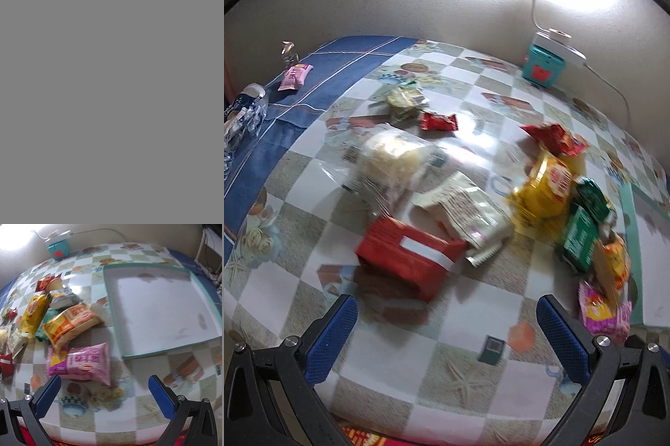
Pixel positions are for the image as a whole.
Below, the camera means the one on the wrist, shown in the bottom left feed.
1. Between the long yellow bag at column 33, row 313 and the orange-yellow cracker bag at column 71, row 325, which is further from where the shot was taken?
the long yellow bag
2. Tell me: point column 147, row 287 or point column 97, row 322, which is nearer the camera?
point column 97, row 322
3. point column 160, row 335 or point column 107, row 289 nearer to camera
point column 160, row 335
